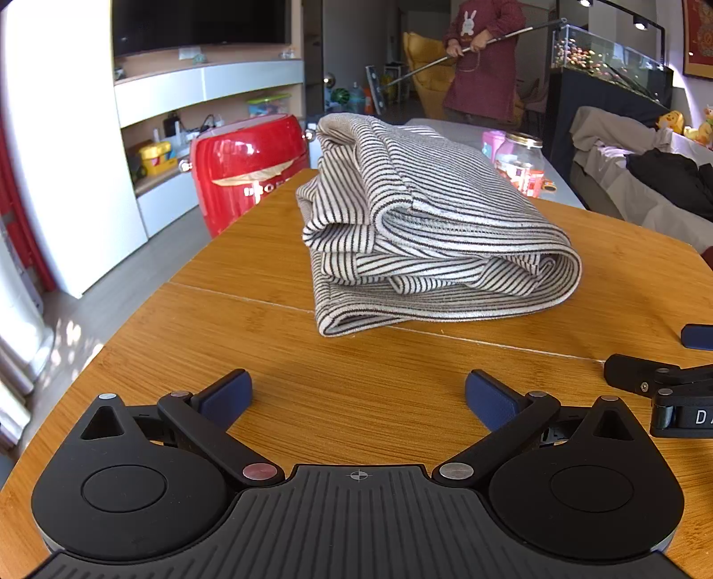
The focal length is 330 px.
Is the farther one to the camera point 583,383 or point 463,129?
point 463,129

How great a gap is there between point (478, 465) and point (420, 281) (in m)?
0.140

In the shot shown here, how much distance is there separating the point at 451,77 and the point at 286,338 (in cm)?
271.4

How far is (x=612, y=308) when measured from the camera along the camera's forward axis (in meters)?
0.200

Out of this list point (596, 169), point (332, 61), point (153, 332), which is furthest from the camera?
point (332, 61)

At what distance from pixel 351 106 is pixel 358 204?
3730 millimetres

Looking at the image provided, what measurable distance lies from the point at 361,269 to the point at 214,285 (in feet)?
0.356

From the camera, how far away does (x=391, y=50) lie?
4538mm

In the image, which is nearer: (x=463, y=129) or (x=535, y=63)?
(x=463, y=129)

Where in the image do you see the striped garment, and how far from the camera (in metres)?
(428, 231), 0.165 metres

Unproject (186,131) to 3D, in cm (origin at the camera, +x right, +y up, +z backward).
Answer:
(-105.1, 101.1, -168.1)

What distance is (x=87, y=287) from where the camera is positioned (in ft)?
3.581

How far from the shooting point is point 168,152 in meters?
1.403

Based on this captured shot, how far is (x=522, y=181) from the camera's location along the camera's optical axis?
61.6 cm

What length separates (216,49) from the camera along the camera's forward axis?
57.85 inches

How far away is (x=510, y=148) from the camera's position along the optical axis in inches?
24.22

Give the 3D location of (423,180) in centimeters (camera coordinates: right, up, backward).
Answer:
(3.2, 5.6, -15.2)

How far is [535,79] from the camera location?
376.7cm

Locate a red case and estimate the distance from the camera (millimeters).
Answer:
(250, 164), 572 millimeters
